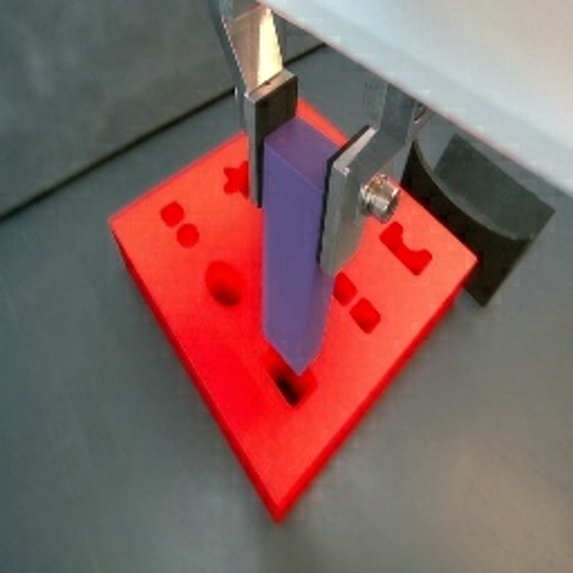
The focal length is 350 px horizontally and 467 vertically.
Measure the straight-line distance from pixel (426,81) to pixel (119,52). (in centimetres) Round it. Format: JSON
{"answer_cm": 43}
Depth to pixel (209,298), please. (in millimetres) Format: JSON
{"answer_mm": 269}
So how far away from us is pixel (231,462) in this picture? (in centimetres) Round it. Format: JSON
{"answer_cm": 26}
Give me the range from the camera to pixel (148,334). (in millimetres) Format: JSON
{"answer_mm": 309}
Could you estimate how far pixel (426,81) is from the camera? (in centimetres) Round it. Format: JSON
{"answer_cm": 7}
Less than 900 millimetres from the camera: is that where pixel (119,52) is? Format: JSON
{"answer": true}
